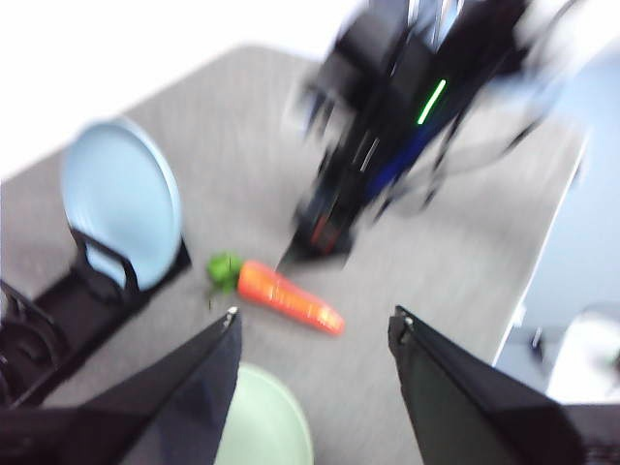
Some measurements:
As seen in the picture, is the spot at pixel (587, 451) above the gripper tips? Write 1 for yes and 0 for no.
0
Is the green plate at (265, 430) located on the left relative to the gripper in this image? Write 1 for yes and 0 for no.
1
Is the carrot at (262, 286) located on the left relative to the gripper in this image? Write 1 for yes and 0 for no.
1
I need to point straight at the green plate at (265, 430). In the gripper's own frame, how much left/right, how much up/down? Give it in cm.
left by 5.1, down by 26.4
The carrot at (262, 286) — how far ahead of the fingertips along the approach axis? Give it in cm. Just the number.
35.2
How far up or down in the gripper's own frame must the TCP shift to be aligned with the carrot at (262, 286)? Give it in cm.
down by 17.0
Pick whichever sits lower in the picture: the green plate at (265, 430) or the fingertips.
the green plate at (265, 430)
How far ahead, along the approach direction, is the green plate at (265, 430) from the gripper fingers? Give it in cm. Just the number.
22.5
